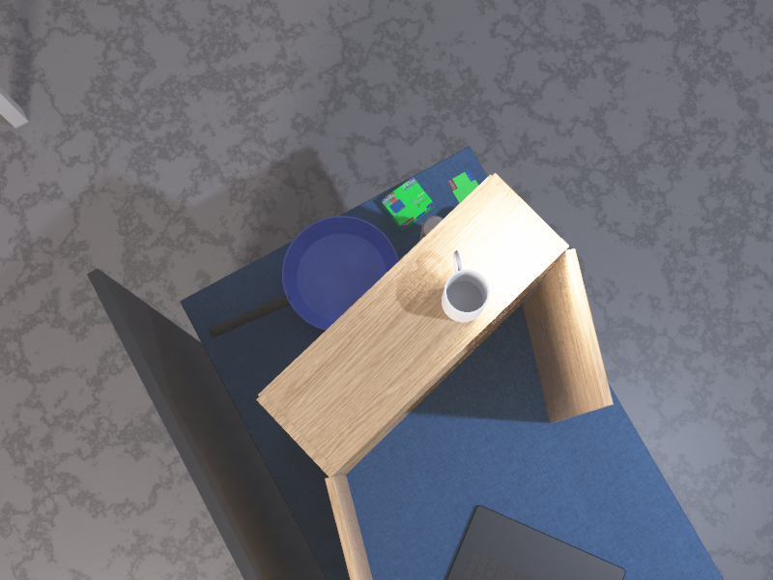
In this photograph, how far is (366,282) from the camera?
2239mm

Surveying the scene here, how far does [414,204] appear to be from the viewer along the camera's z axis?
7.355 ft

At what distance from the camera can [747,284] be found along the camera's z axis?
9.851 feet

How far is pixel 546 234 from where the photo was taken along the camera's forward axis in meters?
1.69

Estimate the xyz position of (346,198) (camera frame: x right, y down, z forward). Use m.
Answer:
(-0.112, -0.255, 3.041)

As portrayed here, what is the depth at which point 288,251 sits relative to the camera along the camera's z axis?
2.21 m

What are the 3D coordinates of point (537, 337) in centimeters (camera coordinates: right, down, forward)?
(29.6, 9.4, 212.9)

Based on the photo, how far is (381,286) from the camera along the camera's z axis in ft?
5.51

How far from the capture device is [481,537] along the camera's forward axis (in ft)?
7.04

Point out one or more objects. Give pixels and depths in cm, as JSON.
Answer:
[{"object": "box", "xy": [407, 203], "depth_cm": 224.2}, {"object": "pan", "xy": [326, 272], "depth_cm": 224.2}]

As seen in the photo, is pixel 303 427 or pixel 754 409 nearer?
pixel 303 427

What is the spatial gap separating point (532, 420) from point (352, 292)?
0.45 metres

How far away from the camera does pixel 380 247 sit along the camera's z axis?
2.24 m

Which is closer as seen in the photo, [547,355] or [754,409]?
[547,355]

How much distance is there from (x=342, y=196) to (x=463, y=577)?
4.124ft

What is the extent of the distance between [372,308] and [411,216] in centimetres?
59.7

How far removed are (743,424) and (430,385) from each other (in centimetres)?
136.1

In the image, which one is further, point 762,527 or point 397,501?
point 762,527
